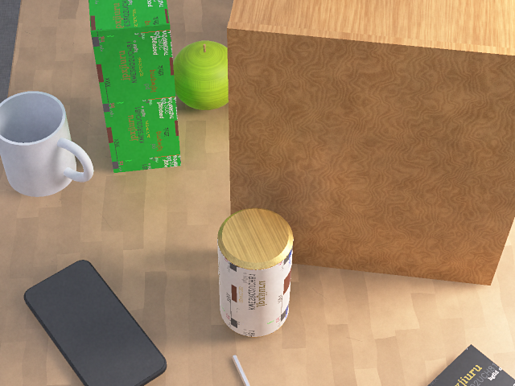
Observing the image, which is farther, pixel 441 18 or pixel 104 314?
pixel 104 314

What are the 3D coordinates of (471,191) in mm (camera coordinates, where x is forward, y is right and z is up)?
(865, 188, 1)

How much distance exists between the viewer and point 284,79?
0.787 m

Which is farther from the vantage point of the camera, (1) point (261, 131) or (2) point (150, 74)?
(2) point (150, 74)

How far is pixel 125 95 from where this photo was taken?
96.7 cm

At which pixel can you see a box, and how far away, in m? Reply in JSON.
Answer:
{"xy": [136, 82], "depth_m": 0.956}

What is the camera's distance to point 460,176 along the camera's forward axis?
33.50 inches

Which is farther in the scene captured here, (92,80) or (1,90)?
(1,90)

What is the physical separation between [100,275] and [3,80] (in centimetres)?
134.2

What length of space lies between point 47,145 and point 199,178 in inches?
6.55

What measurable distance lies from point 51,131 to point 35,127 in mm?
17

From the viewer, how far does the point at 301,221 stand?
930 mm

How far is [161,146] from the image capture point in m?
1.034

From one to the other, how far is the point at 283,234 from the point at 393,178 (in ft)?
0.354

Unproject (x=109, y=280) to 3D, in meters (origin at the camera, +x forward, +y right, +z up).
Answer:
(0.972, -0.146, -0.086)

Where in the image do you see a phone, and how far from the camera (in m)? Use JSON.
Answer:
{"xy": [94, 329], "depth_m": 0.928}

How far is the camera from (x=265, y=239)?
33.64 inches

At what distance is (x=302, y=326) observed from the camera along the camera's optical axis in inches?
37.07

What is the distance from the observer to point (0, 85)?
2.189m
